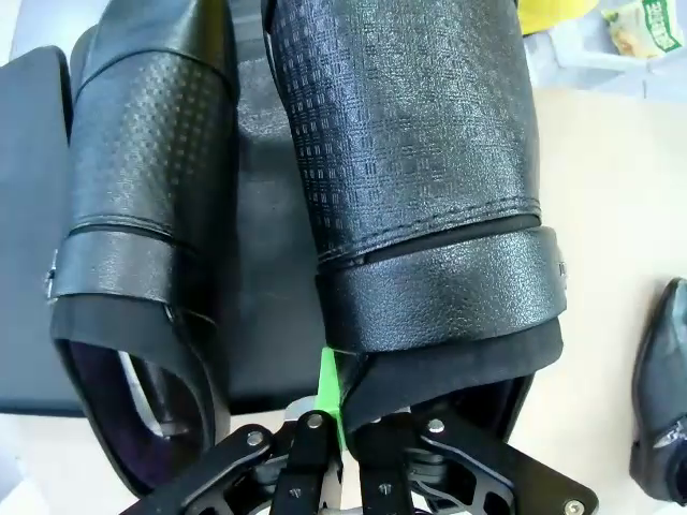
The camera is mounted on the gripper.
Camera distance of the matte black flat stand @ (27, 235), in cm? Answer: approximately 18.8 cm
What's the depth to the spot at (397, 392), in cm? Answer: approximately 10.1 cm
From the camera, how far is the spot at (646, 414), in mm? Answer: approximately 314 mm
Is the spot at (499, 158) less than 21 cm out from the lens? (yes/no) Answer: yes
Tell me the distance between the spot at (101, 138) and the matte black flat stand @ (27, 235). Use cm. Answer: approximately 12.9 cm
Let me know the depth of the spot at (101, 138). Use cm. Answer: approximately 12.5 cm
